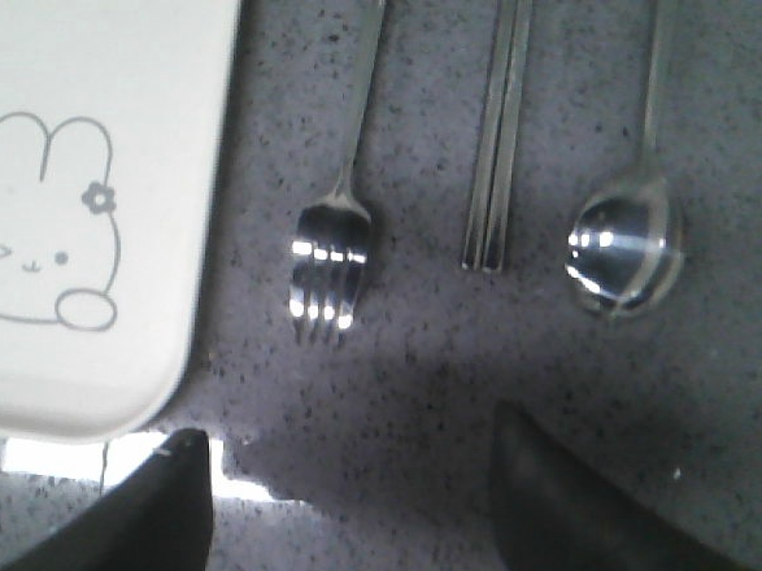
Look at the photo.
### Looking at the image, is the spoon at pixel (625, 260) situated on the gripper's left or right?
A. left B. right
B

### The white plate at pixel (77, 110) within 30 centimeters of the fingers' ends?
A. No B. Yes
B

### Find how much the fork at pixel (330, 245) is above or below the end effector axis, per the wrist camera. Use centimeters.
up: 1.3 centimeters

### In the gripper frame, where vertically is the spoon at pixel (625, 260) compared with the gripper's line of pointing, in centimeters?
up: 0.8 centimeters

